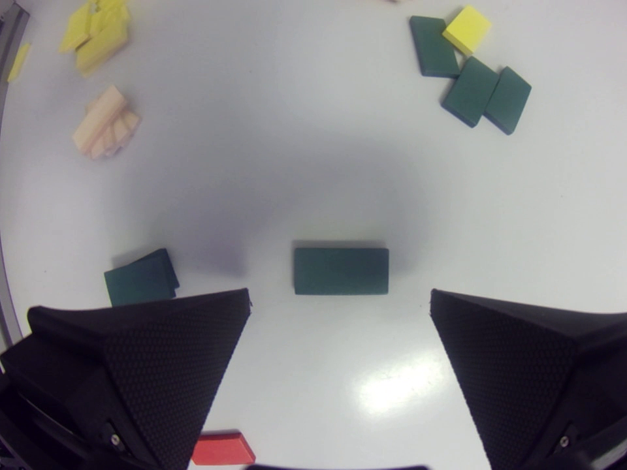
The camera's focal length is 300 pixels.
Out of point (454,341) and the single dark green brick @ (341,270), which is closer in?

Pretty sure it's point (454,341).

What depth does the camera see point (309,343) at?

It's roughly 138 mm from the lens.

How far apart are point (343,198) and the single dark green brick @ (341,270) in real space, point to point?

I'd say 33 mm.

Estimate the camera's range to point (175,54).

142 mm, roughly.

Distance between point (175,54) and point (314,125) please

Approximately 102 mm.

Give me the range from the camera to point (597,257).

Point (597,257) sits about 131 mm away.

